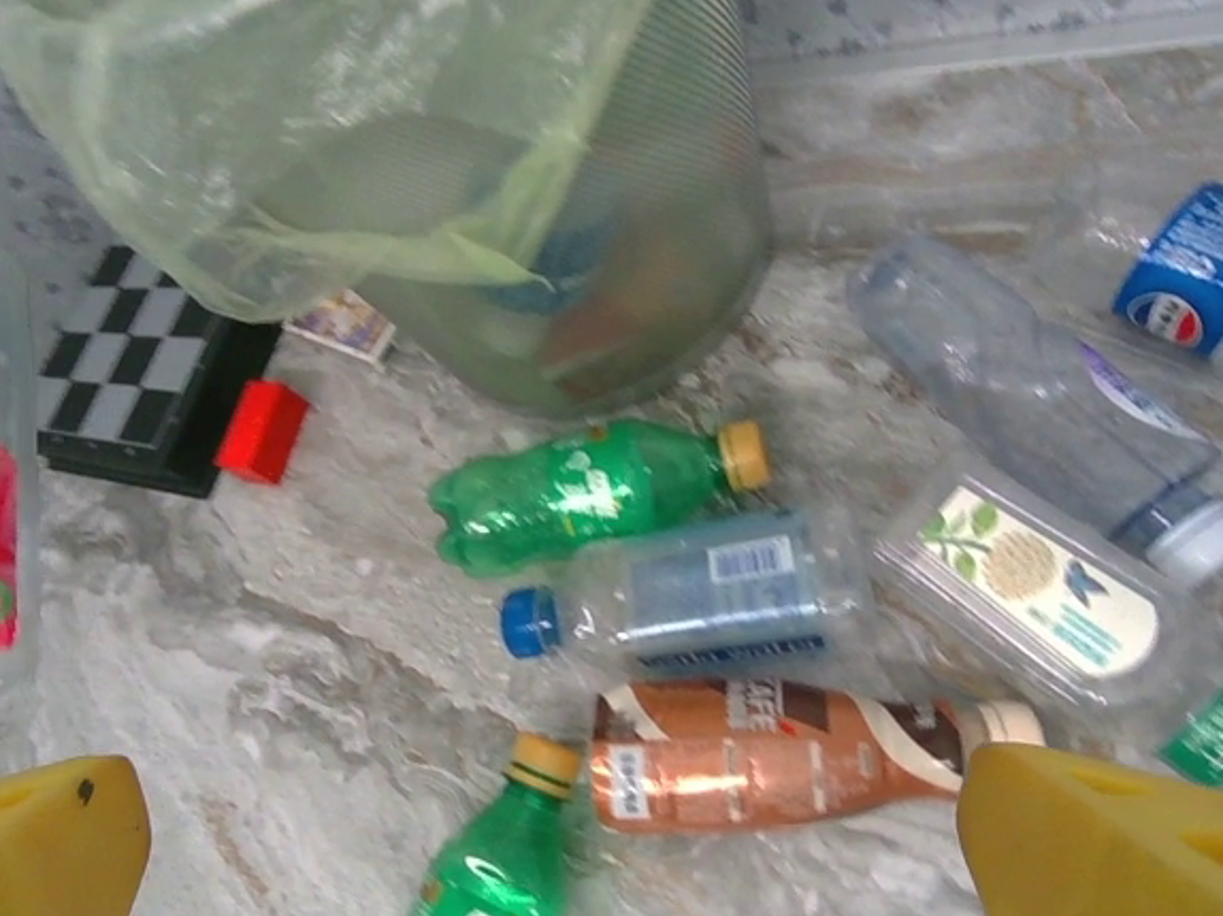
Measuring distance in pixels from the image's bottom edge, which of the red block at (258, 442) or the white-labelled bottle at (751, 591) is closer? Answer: the white-labelled bottle
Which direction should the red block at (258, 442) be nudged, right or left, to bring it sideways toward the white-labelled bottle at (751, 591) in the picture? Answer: right
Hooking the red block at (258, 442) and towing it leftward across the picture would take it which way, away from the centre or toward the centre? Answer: away from the centre
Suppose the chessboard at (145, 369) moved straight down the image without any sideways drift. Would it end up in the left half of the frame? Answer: yes
